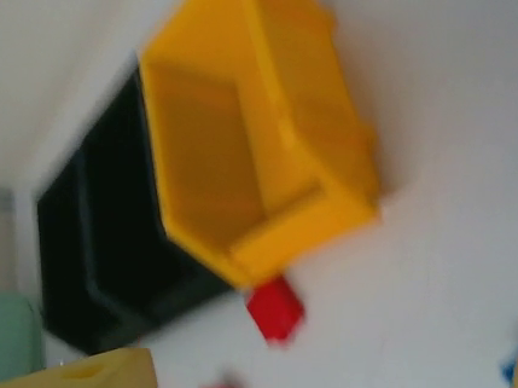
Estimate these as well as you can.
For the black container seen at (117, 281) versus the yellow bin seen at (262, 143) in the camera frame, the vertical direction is down.
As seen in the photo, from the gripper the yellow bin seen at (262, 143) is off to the left.
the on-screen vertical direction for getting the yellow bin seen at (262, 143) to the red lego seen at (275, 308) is down
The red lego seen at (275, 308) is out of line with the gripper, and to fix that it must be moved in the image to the right.
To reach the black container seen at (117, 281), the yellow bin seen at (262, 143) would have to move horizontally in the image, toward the left.
